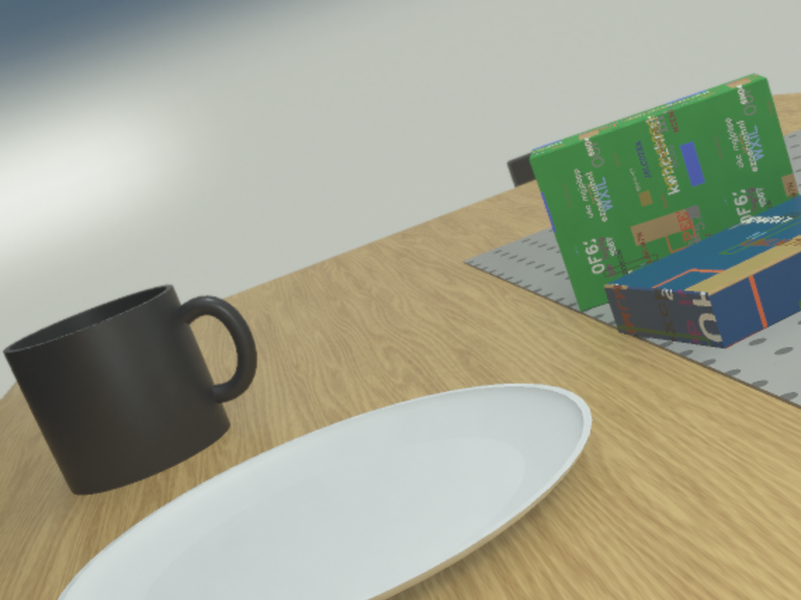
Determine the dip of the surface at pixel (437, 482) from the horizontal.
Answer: Around 0°.
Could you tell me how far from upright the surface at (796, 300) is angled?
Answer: Around 0°.
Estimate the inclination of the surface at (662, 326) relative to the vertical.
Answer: Around 0°.
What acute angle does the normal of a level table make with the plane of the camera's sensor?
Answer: Around 10°.
